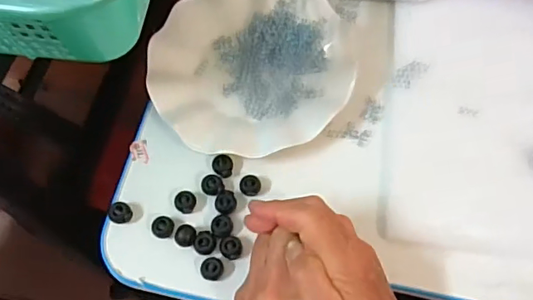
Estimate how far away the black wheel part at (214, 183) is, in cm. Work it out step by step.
Edges: (200, 185), (224, 185)
Real size: about 2.0 cm
Apparent size = 224 - 200 = 24 px
Focal length: about 520 px
Depth = focal length * real size / apparent size = 520 * 2.0 / 24 = 43.3 cm
